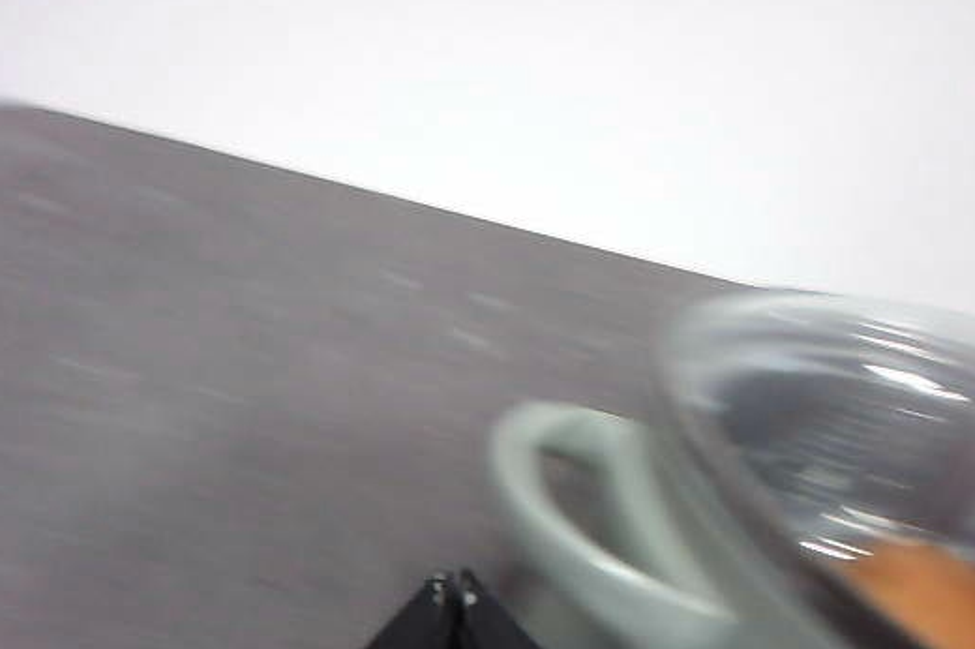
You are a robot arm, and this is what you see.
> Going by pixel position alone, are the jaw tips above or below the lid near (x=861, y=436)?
Below
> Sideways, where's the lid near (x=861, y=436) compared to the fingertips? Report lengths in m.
0.137 metres to the right
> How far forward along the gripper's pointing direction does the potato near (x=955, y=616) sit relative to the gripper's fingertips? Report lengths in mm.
131 millimetres
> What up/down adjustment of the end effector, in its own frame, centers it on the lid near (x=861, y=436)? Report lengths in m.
0.032 metres down
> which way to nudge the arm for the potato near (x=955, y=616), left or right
Right
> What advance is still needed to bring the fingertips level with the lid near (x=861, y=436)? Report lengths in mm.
153 millimetres
